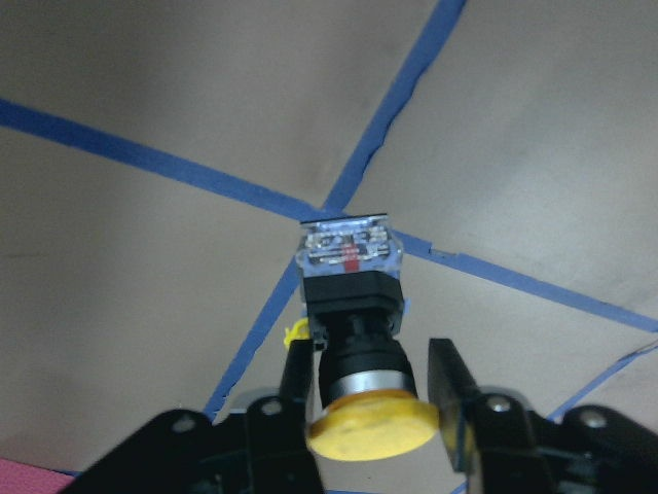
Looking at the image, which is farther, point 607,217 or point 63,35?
point 607,217

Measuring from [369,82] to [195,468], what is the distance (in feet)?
0.446

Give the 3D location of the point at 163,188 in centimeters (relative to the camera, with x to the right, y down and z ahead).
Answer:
(-6.8, -2.2, 18.9)

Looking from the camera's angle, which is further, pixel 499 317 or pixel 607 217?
pixel 499 317

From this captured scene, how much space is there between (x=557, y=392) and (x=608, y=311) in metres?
0.086

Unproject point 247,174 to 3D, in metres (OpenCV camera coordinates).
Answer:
(-0.036, -0.028, 0.191)

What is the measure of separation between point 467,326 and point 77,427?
234 mm

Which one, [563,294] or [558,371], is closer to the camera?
[563,294]

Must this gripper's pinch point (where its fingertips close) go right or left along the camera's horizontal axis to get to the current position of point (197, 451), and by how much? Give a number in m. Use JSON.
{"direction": "left", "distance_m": 0.041}

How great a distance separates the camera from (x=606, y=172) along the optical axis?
0.219 m

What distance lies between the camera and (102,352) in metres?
0.242

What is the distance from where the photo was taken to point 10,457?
11.31 inches

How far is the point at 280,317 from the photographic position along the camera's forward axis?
0.808 ft

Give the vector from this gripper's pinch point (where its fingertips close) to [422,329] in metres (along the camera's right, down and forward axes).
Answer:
(0.036, 0.009, 0.112)

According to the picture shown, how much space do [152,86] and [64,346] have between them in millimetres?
144

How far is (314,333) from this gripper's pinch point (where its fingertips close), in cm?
2.1

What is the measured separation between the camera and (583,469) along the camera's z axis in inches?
3.84

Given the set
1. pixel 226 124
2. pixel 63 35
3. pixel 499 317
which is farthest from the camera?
pixel 499 317

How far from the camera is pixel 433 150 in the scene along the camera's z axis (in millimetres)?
197

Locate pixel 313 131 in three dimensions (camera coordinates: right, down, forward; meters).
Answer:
(-0.009, -0.043, 0.183)

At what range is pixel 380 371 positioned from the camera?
0.140 meters

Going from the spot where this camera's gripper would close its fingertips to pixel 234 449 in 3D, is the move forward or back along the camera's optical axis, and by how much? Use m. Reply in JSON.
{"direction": "back", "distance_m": 0.058}

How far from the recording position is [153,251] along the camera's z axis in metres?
0.208

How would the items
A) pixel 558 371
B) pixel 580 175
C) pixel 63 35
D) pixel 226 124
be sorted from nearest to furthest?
pixel 63 35
pixel 226 124
pixel 580 175
pixel 558 371

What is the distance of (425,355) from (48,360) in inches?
8.00

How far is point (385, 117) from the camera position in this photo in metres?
0.185

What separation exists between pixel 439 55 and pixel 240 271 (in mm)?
125
